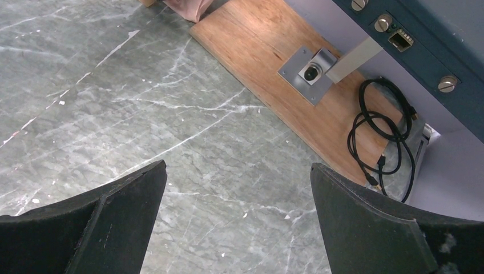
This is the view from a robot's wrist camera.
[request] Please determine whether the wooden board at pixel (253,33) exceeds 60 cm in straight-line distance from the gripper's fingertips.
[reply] No
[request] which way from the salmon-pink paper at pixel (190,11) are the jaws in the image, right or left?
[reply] right
